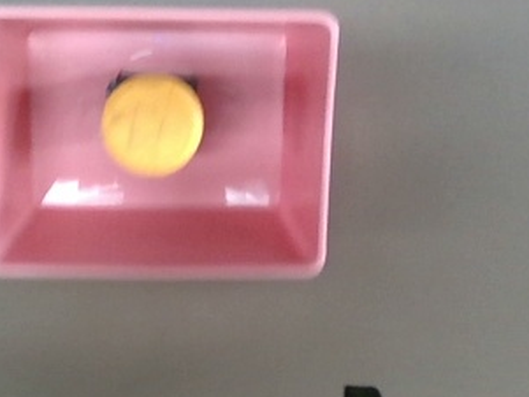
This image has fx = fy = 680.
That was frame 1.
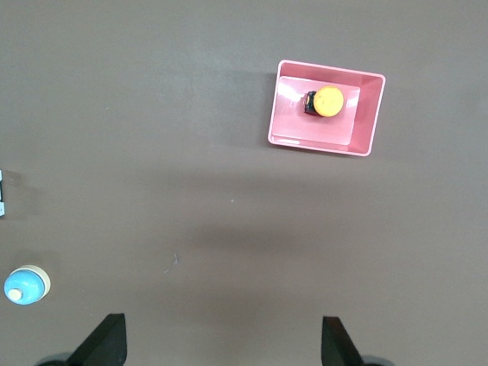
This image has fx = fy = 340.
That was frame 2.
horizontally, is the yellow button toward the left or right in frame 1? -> left
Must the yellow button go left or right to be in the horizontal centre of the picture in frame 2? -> left
